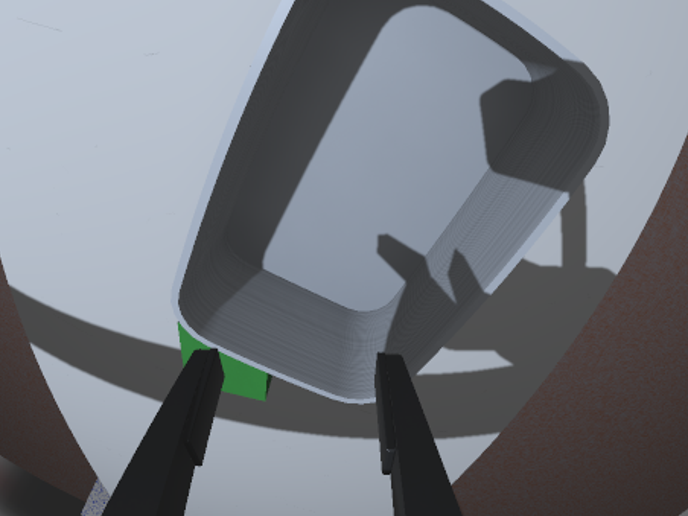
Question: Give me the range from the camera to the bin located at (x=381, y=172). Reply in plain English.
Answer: From the viewpoint of this photo, the bin located at (x=381, y=172) is 21.2 cm away.

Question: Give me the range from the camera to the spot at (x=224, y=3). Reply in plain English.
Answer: From the viewpoint of this photo, the spot at (x=224, y=3) is 17.0 cm away.

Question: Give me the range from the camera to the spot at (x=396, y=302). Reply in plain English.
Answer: From the viewpoint of this photo, the spot at (x=396, y=302) is 24.8 cm away.

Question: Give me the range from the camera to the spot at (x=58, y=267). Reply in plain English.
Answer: From the viewpoint of this photo, the spot at (x=58, y=267) is 27.7 cm away.

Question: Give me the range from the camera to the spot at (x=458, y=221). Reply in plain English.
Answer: From the viewpoint of this photo, the spot at (x=458, y=221) is 21.3 cm away.

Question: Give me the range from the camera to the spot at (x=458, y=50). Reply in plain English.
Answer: From the viewpoint of this photo, the spot at (x=458, y=50) is 17.3 cm away.

